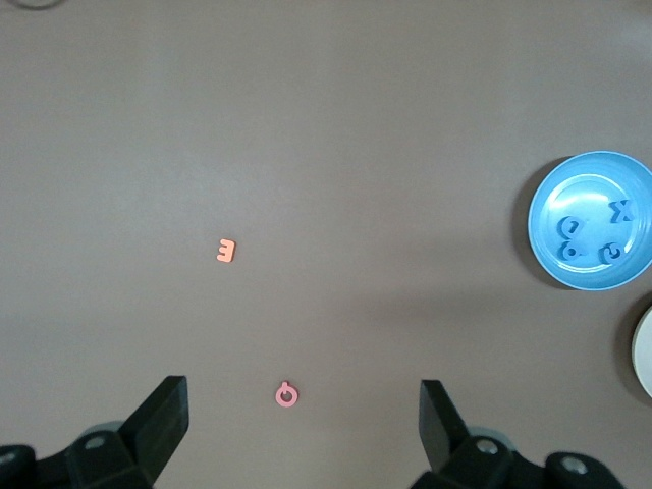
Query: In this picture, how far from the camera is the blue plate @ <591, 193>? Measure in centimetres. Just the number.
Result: 57.0
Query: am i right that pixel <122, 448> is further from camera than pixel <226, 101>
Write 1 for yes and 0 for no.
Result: 0
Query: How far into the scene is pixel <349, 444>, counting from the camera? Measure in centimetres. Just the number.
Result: 60.9
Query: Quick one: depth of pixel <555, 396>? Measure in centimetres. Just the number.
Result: 60.2
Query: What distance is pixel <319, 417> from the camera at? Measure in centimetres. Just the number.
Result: 60.6
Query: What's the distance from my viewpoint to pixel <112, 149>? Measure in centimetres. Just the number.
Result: 57.3
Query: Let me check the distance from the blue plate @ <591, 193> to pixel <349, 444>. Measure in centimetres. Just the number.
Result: 52.1
